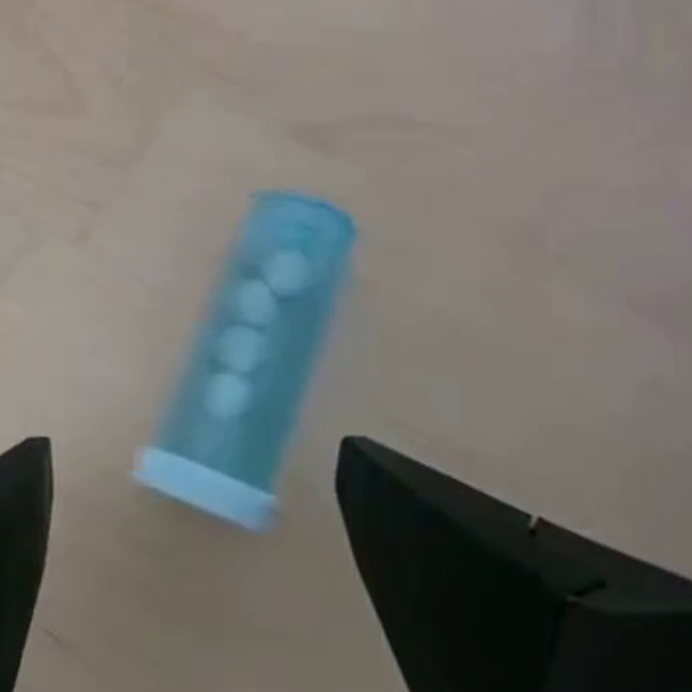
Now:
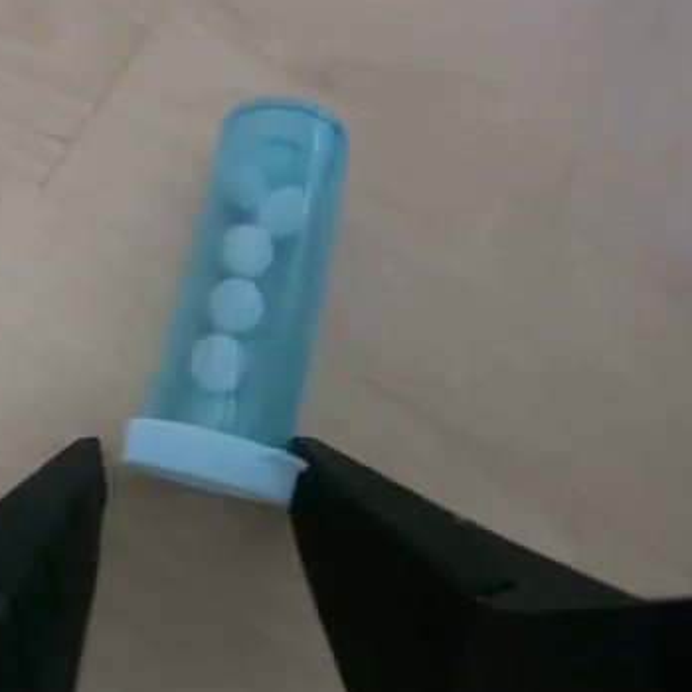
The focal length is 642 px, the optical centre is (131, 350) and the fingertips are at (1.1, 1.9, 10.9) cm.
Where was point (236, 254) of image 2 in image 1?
[245, 305]
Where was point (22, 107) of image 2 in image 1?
[60, 179]
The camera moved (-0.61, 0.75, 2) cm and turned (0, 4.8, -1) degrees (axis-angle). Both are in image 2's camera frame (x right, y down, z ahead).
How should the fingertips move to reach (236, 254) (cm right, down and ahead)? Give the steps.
Match in image 1: (245, 305)
Lens distortion: small
Without the rotation = (245, 305) rotated by (0, -4.8, 1) degrees = (191, 307)
Disparity in y = 307 - 254 = 53 px
Pixels from centre = 307 - 350 = -43 px
Depth = (focal length * move down - pixels from centre * move ahead) / disparity = (642 * 0.75 - (-43) * 2) / 53 = (481.5 - (-86)) / 53 = 567.5 / 53 = 10.7 cm
Right of the camera = (x - centre x) * depth / focal length = (236 - 131) * 10.7 / 642 = 1.8 cm
Down from the camera = (y - centre y) * depth / focal length = (254 - 350) * 10.7 / 642 = -1.6 cm
Offset = (right, down, depth) - fingertips = (1.8, -1.6, 10.7) - (1.1, 1.9, 10.9) = (0.7, -3.5, -0.2) cm
Is that point where the fingertips would close? no
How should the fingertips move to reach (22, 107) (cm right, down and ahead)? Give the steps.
Match in image 1: (60, 179)
Lens distortion: small
Without the rotation = (60, 179) rotated by (0, -4.8, 1) degrees = (8, 175)
Disparity in y = 175 - 107 = 68 px
Pixels from centre = 175 - 350 = -175 px
Depth = (focal length * move down - pixels from centre * move ahead) / disparity = (642 * 0.75 - (-175) * 2) / 68 = (481.5 - (-350)) / 68 = 831.5 / 68 = 12.2 cm
Right of the camera = (x - centre x) * depth / focal length = (22 - 131) * 12.2 / 642 = -2.1 cm
Down from the camera = (y - centre y) * depth / focal length = (107 - 350) * 12.2 / 642 = -4.6 cm
Offset = (right, down, depth) - fingertips = (-2.1, -4.6, 12.2) - (1.1, 1.9, 10.9) = (-3.2, -6.5, 1.3) cm
Is that point where the fingertips would close? no
